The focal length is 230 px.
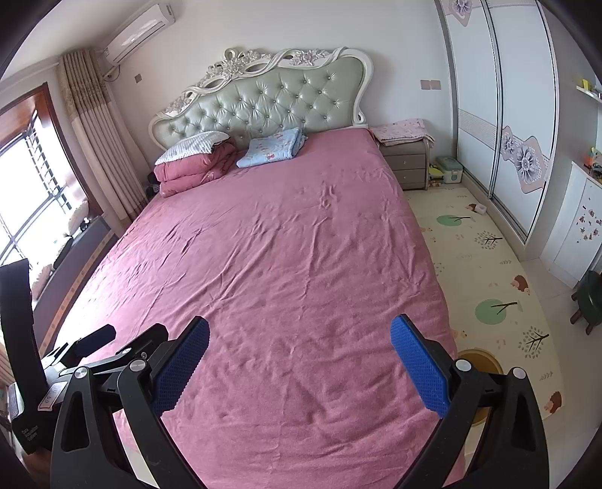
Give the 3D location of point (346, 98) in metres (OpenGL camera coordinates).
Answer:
(0.370, 1.218, -1.505)

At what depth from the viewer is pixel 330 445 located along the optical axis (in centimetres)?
33.2

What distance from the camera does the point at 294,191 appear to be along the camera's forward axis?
3.621ft

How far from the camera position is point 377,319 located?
0.526m

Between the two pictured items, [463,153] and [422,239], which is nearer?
[422,239]

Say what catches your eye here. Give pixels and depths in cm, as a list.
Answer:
- nightstand (406, 163): 159.2 cm
- small box (449, 169): 164.2 cm

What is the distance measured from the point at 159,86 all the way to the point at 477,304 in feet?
10.030

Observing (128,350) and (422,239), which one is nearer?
(128,350)

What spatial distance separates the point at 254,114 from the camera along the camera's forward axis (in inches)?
65.87

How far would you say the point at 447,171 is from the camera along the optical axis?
1657 millimetres

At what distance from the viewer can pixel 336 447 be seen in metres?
0.324

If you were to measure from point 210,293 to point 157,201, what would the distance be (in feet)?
4.931

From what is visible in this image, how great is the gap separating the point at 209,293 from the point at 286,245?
0.315 m

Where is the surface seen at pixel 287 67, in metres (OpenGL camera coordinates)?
(-0.096, 1.459, -1.390)

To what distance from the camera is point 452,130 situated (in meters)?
1.583

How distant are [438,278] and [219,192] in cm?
141.3

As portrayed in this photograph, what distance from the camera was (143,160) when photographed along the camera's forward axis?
2046mm

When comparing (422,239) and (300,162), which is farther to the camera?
(300,162)
